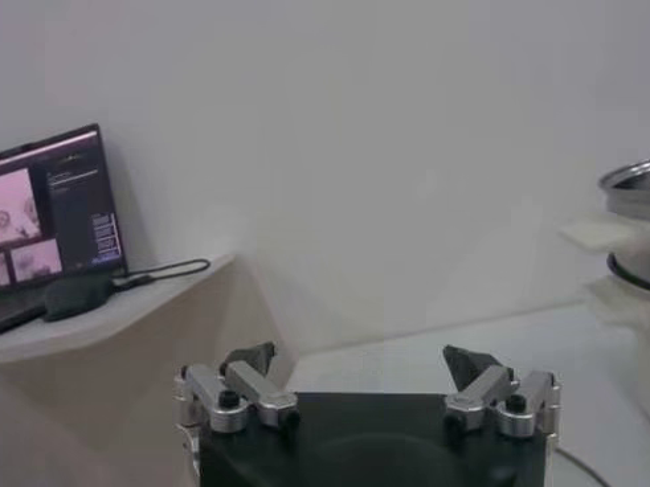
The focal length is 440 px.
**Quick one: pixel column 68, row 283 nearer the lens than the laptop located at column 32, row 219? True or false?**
true

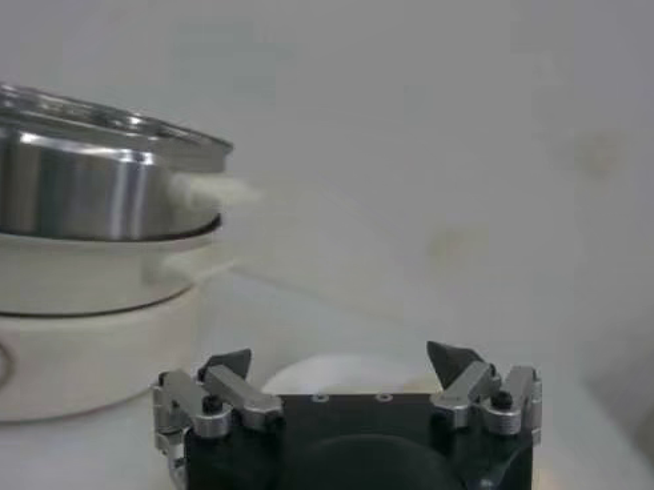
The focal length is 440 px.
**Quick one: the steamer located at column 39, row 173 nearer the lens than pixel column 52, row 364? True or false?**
true

